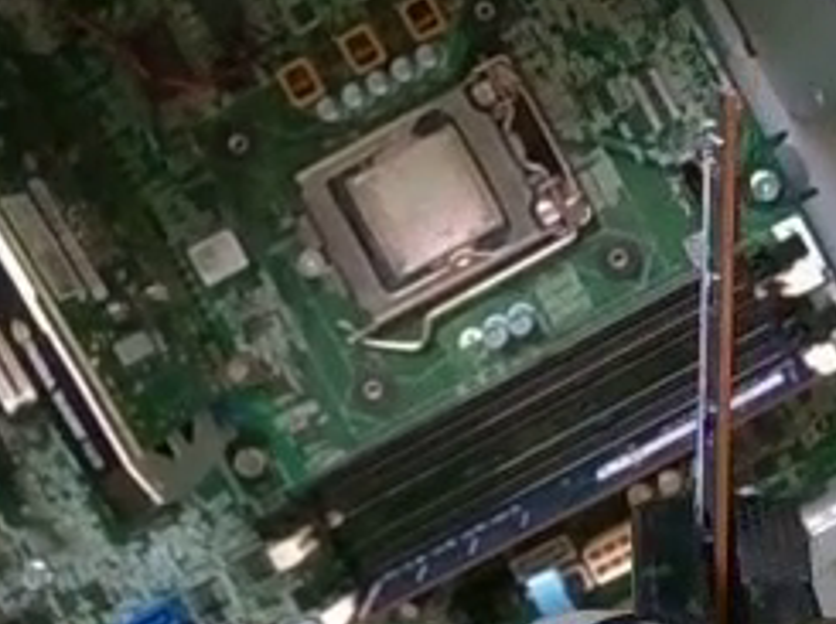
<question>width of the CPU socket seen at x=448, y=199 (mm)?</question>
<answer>Looks like 67mm.</answer>
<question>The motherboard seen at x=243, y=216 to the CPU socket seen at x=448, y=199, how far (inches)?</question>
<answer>Somewhere around 2.2in.</answer>
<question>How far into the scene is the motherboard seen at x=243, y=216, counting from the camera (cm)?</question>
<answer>It's about 36.3cm away.</answer>
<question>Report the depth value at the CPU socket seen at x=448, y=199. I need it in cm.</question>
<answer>Its depth is about 35.7cm.</answer>
